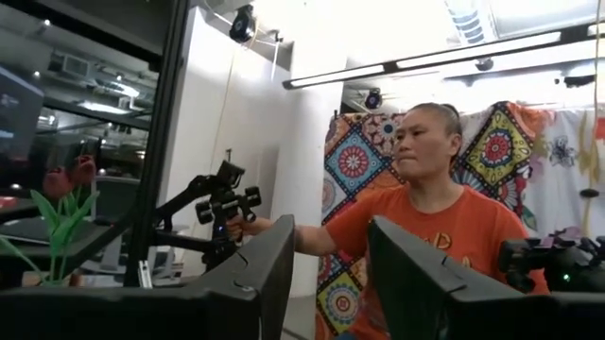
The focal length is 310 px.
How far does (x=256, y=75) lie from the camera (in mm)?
3409

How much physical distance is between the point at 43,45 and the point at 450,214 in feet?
12.148

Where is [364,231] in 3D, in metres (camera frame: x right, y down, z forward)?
(0.183, 0.182, 0.949)

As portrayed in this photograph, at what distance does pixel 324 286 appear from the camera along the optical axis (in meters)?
1.950

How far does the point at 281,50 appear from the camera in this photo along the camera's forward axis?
3320 millimetres

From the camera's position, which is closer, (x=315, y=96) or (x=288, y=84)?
(x=288, y=84)

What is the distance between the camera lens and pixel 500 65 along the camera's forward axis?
9.353 ft

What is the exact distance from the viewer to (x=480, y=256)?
761mm

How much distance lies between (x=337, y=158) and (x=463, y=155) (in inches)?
28.91

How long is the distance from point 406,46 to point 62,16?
3037 mm

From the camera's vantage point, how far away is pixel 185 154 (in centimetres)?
316.8

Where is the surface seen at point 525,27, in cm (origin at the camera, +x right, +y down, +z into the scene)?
(180.0, -119.0, 247.9)

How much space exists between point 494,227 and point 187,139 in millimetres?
2966

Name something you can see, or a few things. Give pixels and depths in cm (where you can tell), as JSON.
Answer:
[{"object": "dark control rig", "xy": [225, 202]}, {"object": "orange shirt", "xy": [435, 227], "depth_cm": 82.7}]

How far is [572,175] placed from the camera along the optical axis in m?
1.397

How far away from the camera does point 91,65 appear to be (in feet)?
10.416

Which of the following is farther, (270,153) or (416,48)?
(270,153)
